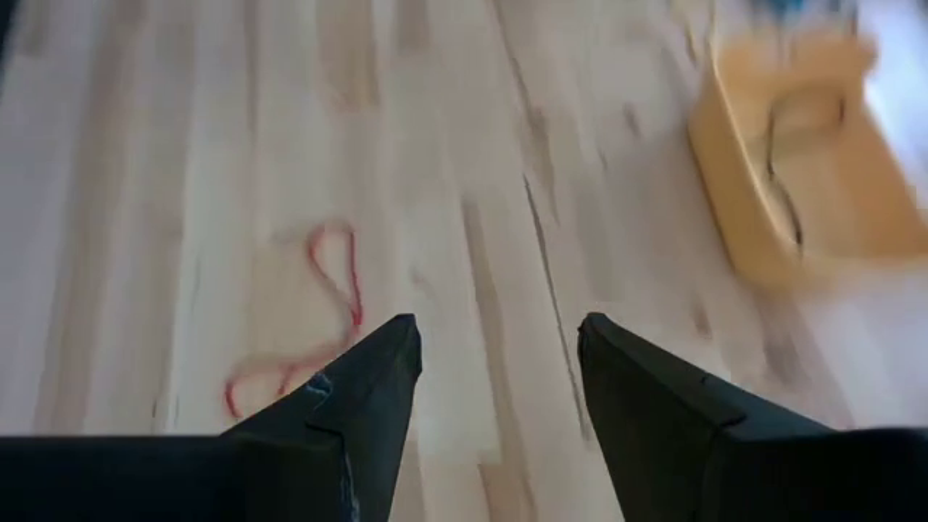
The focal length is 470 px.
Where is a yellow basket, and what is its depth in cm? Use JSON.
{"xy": [809, 193], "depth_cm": 30.0}
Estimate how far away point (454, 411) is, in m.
0.256
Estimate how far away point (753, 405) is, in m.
0.066
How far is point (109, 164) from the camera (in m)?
0.315
